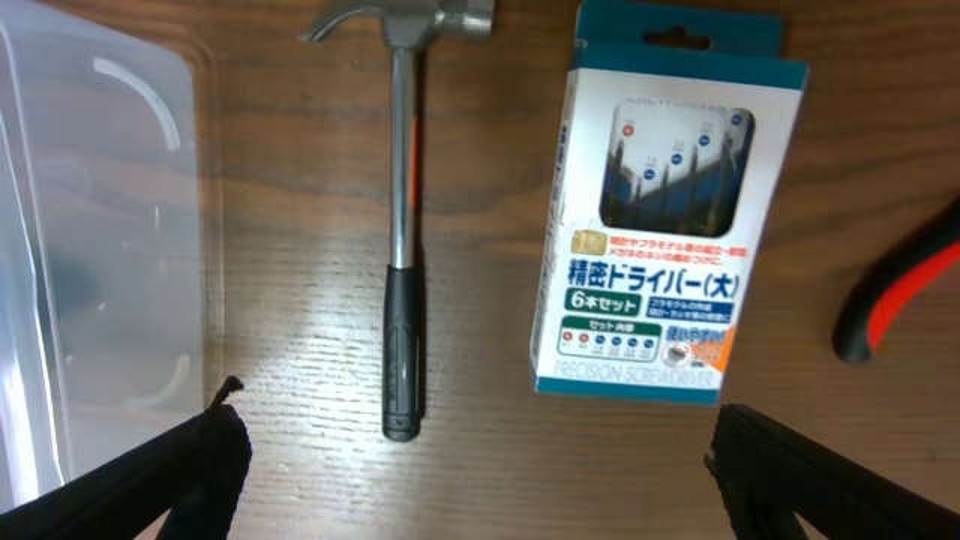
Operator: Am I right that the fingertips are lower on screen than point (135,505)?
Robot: Nope.
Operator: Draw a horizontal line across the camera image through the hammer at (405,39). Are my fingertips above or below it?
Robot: The fingertips appear below the hammer at (405,39) in the camera image.
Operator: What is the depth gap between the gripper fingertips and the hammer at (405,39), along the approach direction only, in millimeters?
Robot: 110mm ahead.
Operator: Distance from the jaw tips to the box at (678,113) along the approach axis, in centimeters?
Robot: Roughly 10.7cm.
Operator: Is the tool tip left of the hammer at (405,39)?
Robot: nope
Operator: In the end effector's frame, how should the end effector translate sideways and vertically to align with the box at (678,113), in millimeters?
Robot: The sideways and vertical offset from the gripper's axis to the box at (678,113) is 71mm to the right and 50mm up.
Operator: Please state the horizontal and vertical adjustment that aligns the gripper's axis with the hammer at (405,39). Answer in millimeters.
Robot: It's 24mm to the left and 73mm up in the gripper's frame.
